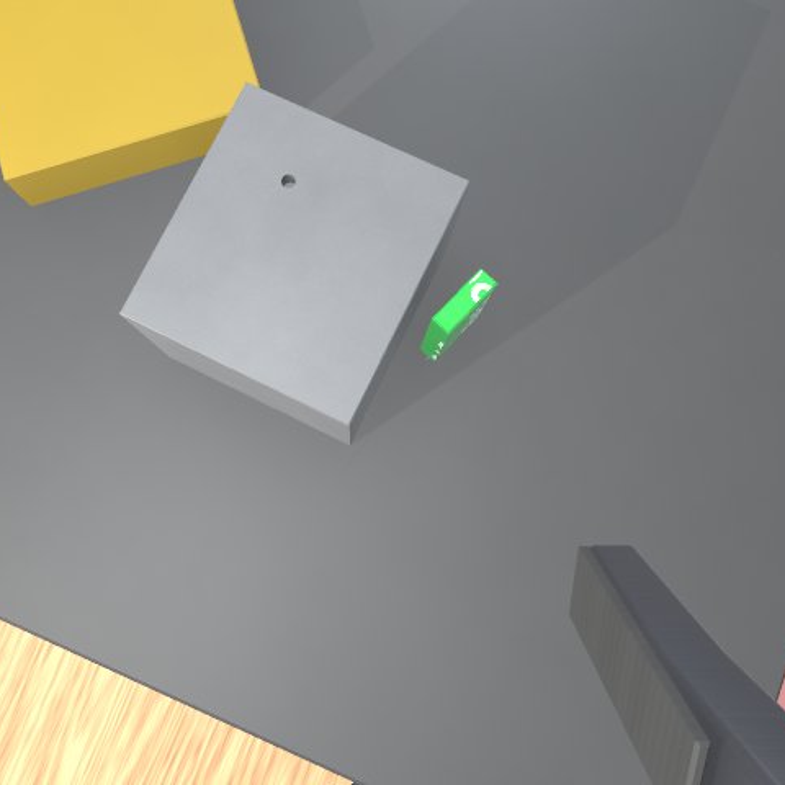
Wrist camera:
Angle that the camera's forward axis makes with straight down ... 10 degrees
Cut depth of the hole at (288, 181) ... 0.007 meters
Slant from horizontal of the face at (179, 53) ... 0 degrees
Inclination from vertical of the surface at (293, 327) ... 90 degrees
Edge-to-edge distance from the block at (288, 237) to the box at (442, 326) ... 0.009 meters
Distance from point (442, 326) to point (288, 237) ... 0.066 meters
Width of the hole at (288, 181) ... 0.005 meters
